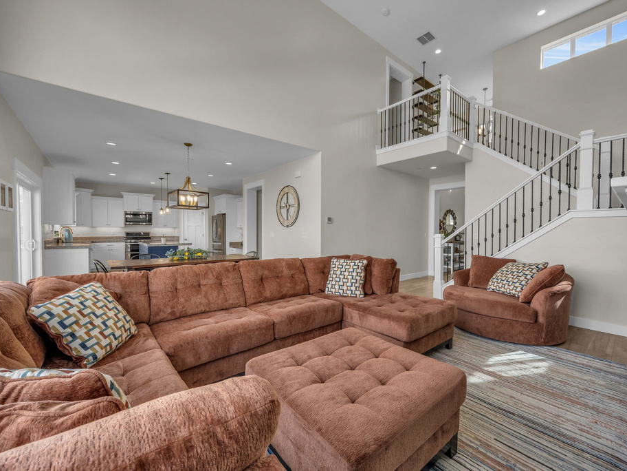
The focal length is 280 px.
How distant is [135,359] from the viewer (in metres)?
1.63

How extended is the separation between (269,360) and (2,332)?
3.66 feet

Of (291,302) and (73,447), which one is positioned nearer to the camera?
(73,447)

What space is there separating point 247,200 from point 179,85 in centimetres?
397

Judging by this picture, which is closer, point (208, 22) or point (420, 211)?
point (208, 22)

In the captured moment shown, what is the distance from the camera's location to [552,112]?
5248 millimetres

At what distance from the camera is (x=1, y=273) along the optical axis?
2.84 m

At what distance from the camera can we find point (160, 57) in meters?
3.30

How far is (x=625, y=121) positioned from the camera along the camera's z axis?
4430mm

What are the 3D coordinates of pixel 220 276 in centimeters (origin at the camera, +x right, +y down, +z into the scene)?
(-87, 38, 271)

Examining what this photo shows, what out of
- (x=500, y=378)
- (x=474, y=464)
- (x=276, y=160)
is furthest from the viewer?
(x=276, y=160)

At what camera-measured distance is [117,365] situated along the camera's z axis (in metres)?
1.55

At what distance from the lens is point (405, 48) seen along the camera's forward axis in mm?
5973

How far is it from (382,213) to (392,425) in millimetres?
5125

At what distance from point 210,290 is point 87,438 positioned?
2295mm

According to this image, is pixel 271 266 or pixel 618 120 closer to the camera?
pixel 271 266

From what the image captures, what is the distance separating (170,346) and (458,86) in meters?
8.89

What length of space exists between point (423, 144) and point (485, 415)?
14.2 ft

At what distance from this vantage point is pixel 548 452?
147cm

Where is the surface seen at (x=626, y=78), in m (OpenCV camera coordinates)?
(5.12, -2.56, 4.42)

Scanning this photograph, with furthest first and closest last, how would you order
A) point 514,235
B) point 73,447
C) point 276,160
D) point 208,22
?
point 276,160 → point 514,235 → point 208,22 → point 73,447

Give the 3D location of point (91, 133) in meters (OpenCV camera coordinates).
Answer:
(-3.11, -1.44, 4.15)

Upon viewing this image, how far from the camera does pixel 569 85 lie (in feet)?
16.5
